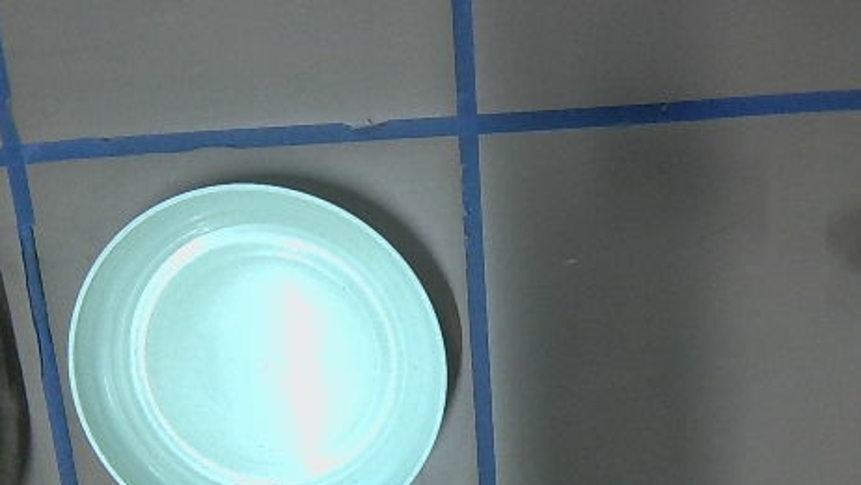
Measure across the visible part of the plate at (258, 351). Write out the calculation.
Actual size ≈ 19.7 cm
Opposite edges: (69, 366), (444, 366)
Size in the image = 444 − 69 = 375 px
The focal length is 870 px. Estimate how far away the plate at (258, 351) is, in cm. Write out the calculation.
Depth = focal length × actual size / size in the image = 870 × 19.7 / 375 = 45.7 cm
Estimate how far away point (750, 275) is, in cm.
45.7
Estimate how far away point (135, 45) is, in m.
0.44
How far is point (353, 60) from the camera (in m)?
0.44
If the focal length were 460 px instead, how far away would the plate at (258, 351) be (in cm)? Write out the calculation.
Depth = focal length × actual size / size in the image = 460 × 19.7 / 375 = 24.2 cm
